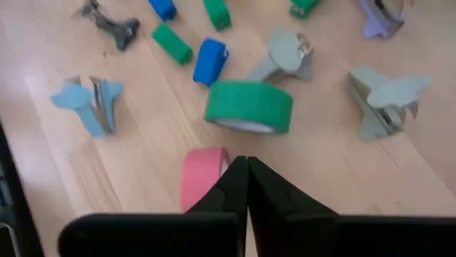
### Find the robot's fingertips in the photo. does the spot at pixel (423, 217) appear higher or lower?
In the photo, the spot at pixel (423, 217) appears lower than the robot's fingertips.

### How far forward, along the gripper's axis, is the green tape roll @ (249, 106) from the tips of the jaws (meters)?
Around 0.042 m forward.

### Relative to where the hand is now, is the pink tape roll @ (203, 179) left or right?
Left, as far as I can tell.

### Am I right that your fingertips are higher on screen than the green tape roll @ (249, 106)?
No.

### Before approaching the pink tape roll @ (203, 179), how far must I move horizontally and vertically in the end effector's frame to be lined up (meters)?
It's 0.025 m left and 0.022 m down in the gripper's frame.

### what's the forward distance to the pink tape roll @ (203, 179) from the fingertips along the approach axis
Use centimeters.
Looks like 2.5 cm.

